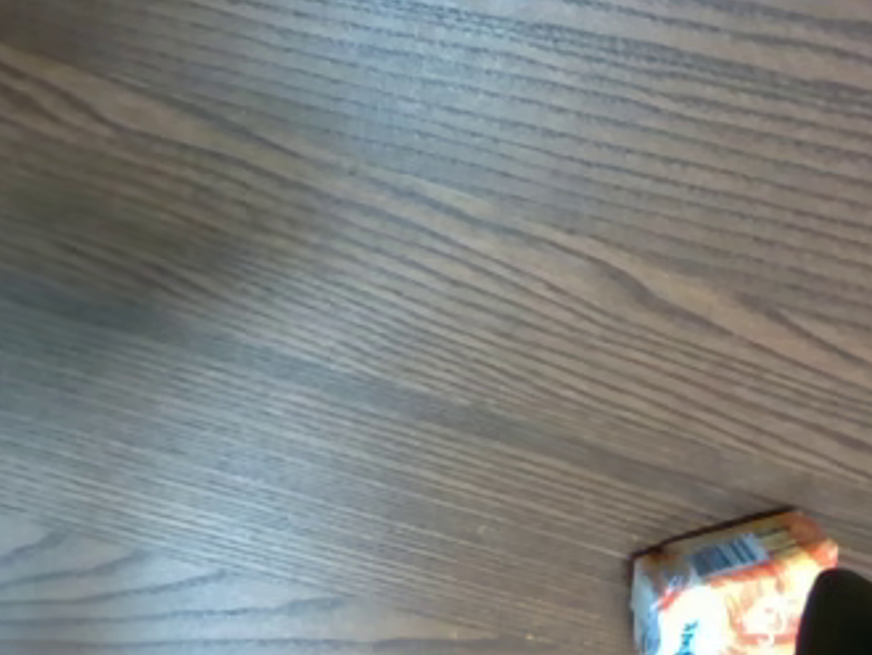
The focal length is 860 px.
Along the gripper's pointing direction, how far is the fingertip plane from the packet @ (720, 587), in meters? approx. 0.174 meters
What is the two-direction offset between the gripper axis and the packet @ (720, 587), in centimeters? 14.7 centimeters right; 16.3 centimeters down
